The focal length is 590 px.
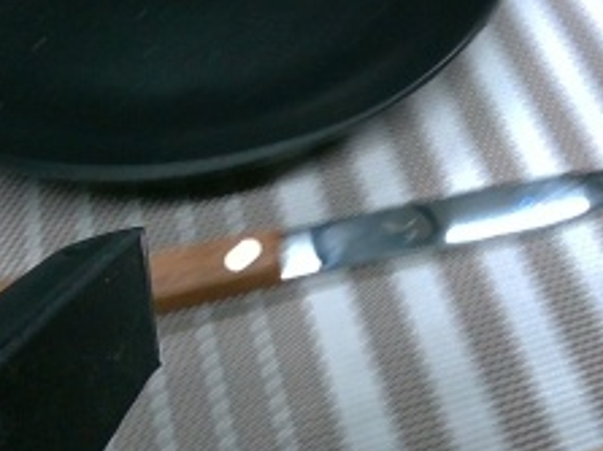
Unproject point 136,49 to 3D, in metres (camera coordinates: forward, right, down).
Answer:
(0.180, -0.048, -0.052)

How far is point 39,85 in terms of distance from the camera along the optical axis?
0.571ft

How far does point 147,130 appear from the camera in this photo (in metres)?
0.161

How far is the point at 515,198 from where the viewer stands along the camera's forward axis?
0.153m

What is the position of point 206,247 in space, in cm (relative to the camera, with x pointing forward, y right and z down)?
(14.3, -2.2, 0.5)

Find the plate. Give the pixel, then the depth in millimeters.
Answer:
(133, 33), 184 millimeters

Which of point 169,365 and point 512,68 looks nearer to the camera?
point 169,365

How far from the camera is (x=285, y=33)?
17.9 cm

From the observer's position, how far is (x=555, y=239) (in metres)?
0.148

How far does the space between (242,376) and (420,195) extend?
6.6 centimetres

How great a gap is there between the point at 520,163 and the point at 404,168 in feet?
0.109

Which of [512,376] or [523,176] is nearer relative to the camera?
[512,376]

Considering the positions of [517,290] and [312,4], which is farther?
[312,4]

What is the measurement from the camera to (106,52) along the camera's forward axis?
0.181m

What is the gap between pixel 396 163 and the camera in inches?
6.43

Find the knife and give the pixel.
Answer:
(406, 228)

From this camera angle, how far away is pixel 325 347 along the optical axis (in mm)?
140

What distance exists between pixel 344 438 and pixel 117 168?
0.080 m

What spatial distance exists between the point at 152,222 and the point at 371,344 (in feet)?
0.217
